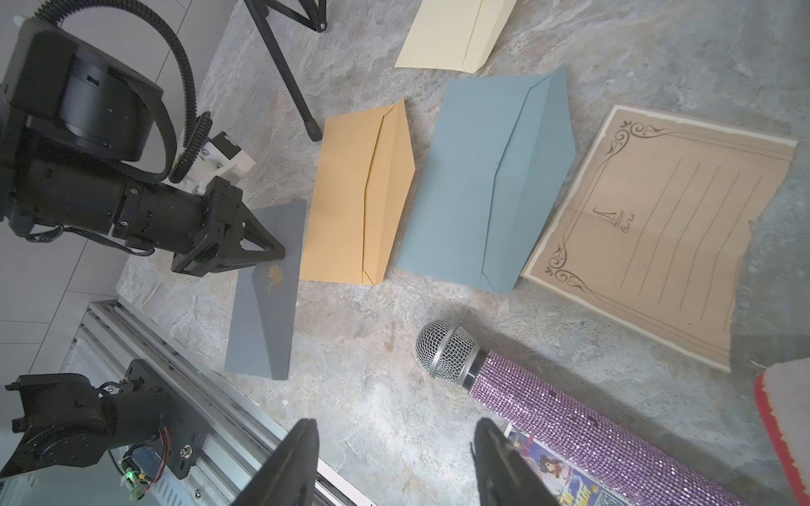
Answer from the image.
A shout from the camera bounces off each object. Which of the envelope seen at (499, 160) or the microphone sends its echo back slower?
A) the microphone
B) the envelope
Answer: B)
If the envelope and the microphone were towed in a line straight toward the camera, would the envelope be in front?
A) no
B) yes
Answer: A)
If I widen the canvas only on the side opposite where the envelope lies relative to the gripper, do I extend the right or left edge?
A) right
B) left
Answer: B)
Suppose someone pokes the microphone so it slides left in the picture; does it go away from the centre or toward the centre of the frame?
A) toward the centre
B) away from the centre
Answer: A)
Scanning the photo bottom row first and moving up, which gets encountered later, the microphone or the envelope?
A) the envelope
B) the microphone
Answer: A)
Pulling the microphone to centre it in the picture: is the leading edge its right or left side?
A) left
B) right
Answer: A)
